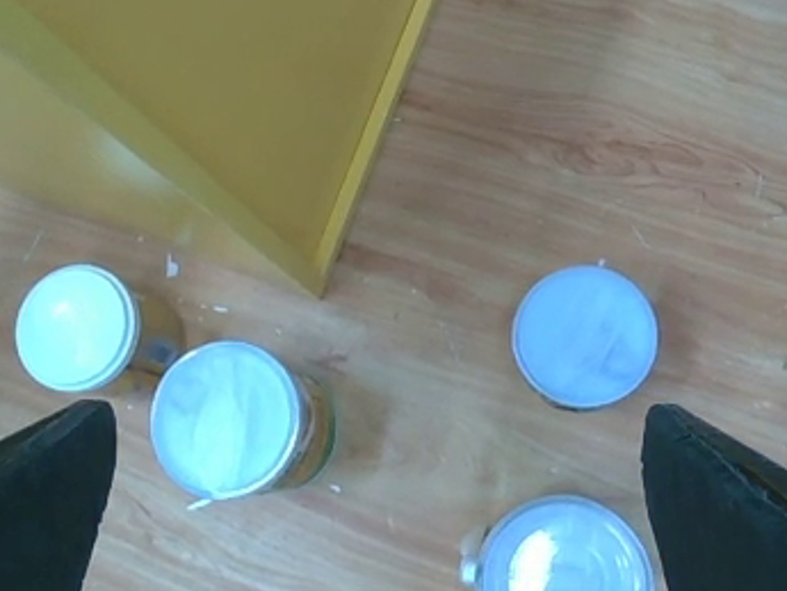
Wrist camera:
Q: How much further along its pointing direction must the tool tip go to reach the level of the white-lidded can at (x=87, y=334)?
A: 20.5 cm in the pointing direction.
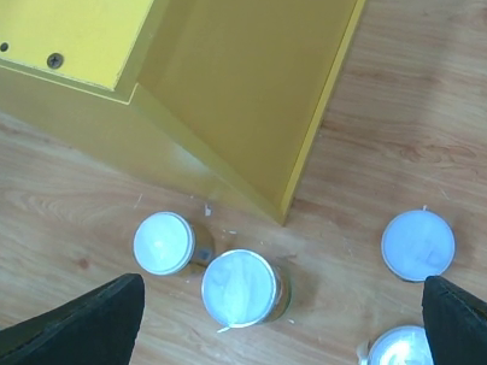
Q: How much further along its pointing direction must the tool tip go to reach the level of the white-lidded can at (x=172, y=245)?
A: 22.0 cm in the pointing direction.
